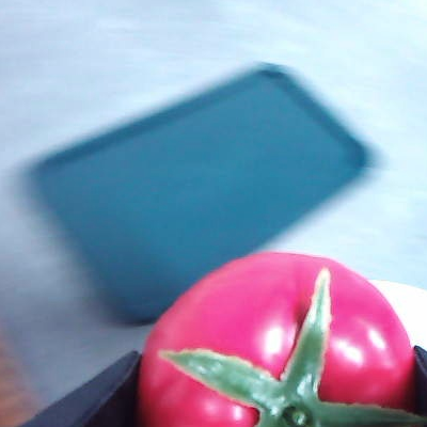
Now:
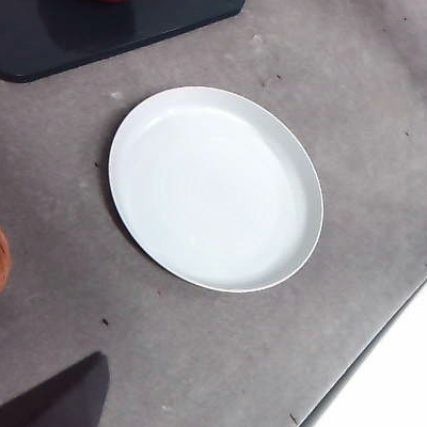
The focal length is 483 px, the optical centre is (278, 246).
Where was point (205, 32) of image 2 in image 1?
[327, 208]
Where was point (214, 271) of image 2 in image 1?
out of view
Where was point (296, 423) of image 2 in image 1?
out of view
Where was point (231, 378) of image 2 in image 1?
out of view
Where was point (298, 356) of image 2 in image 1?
out of view
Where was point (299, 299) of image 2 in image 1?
out of view
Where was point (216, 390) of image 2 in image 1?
out of view
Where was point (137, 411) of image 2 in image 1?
out of view
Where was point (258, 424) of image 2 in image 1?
out of view
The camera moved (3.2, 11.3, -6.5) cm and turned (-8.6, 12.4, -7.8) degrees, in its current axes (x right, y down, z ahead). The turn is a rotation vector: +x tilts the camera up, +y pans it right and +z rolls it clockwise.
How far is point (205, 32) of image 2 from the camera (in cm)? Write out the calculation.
Match in image 1: (327, 208)
Lens distortion: small
Without the rotation = (327, 208) rotated by (8.6, -12.4, 7.8) degrees = (232, 134)
Parallax in y = 134 − 32 = 102 px
Pixels from centre = 134 − 246 = -112 px
Depth = (focal length × move down − pixels from centre × move ahead) / parallax = (483 × 11.3 − (-112) × (-6.5)) / 102 = (5457.9 − 728) / 102 = 4729.9 / 102 = 46.4 cm
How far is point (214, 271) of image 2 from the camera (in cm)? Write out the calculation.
Match in image 1: out of view, so can't triangulate
Estimated depth ≈ 38.4 cm
